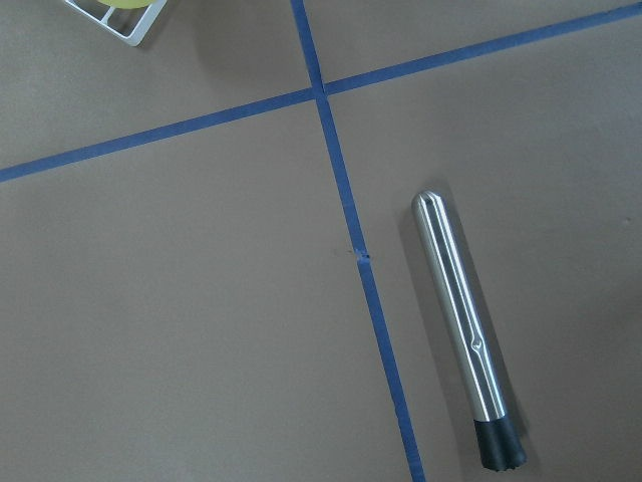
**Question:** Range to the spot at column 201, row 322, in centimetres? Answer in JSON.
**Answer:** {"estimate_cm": 36.9}

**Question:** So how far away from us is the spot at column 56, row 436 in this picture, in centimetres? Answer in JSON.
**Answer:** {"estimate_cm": 36.9}

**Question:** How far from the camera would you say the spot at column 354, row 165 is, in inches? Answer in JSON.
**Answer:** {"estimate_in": 14.5}

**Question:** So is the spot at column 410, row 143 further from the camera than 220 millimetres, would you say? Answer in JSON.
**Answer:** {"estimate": true}

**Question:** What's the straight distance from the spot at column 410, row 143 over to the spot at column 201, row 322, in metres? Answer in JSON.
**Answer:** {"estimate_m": 0.218}

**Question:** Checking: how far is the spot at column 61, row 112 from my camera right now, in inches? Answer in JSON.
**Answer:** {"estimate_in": 14.9}

